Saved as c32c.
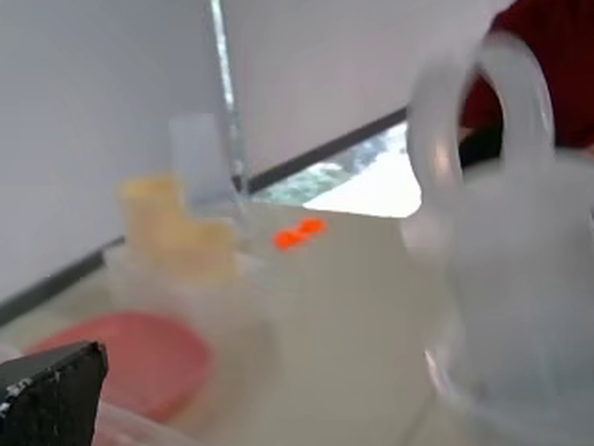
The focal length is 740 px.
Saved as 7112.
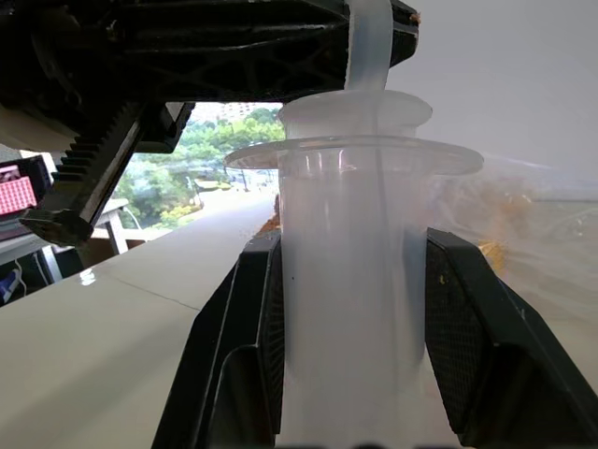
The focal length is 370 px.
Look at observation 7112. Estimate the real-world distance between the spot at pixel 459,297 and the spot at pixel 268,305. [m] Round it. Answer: 0.04 m.
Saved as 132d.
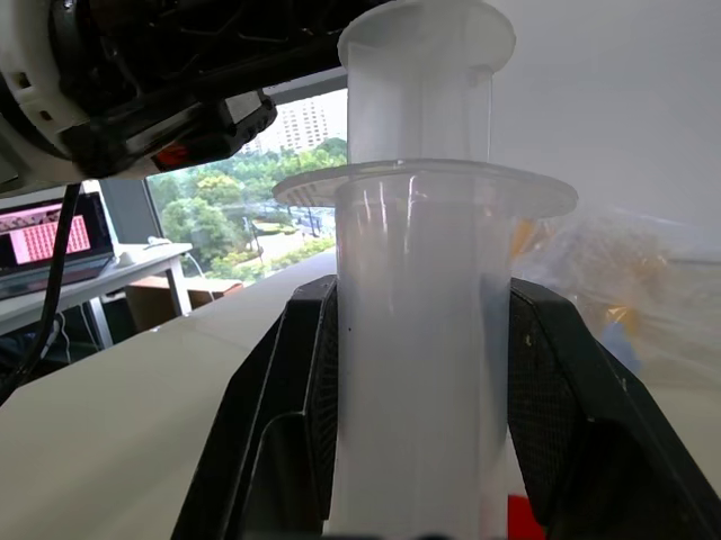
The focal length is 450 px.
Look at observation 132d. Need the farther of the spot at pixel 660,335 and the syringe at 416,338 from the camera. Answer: The spot at pixel 660,335.
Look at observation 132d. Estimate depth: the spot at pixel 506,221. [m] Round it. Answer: 0.08 m.
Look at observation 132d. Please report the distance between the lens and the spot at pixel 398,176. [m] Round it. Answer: 0.08 m.
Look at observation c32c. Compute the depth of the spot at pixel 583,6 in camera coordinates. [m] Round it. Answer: 1.18 m.
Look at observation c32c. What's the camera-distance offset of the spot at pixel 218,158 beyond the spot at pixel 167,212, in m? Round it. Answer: 0.14 m.
